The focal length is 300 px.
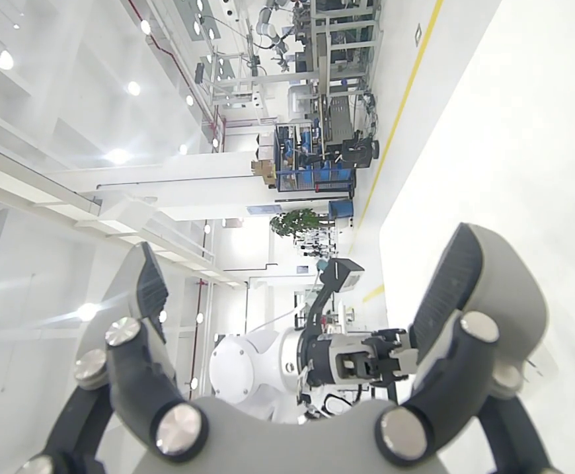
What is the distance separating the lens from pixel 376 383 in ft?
1.041

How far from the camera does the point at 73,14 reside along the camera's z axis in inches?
151.03

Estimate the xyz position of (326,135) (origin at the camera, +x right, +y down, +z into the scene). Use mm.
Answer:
(573, -1493, 4228)

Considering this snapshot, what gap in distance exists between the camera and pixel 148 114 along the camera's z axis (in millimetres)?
5160

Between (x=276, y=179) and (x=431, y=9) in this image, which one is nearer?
(x=431, y=9)

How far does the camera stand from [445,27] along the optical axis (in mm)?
1827

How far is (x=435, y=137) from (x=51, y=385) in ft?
18.671

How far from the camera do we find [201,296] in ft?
24.533

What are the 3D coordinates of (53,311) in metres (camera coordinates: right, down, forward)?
(-3.303, 1.028, 4.300)

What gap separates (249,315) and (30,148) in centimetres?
514.9

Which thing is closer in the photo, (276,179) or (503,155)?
(503,155)

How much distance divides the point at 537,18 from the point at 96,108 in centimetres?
548.7

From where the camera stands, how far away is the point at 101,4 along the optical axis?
4304mm

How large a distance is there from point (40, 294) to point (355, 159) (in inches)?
186.80

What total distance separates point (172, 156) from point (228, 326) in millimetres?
4139

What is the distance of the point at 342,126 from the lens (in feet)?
14.089

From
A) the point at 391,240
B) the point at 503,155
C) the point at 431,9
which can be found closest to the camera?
the point at 503,155

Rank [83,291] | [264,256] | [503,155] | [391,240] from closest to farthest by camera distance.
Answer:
[503,155] → [391,240] → [83,291] → [264,256]

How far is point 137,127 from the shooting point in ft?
17.051

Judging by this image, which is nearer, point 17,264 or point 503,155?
point 503,155

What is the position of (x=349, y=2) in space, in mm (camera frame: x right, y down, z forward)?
(768, -2899, 3462)

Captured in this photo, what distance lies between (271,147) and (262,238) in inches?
99.61

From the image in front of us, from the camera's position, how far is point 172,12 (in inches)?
205.53
